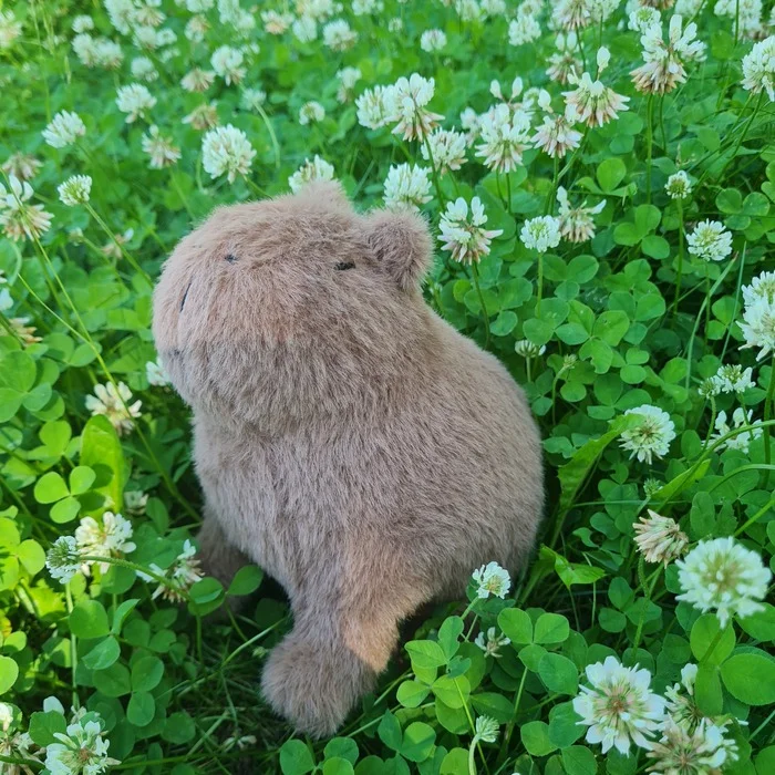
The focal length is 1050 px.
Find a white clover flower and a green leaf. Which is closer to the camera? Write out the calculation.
White clover flower: pixel (723, 579), depth: about 23.9 cm
Green leaf: pixel (104, 458), depth: about 36.5 cm
Comparison: 23.9 < 36.5
Answer: white clover flower
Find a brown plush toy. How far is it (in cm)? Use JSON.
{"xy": [340, 431], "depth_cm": 30.4}
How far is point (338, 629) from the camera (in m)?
0.31
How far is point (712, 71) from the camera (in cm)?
43.6
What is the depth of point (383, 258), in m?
0.30
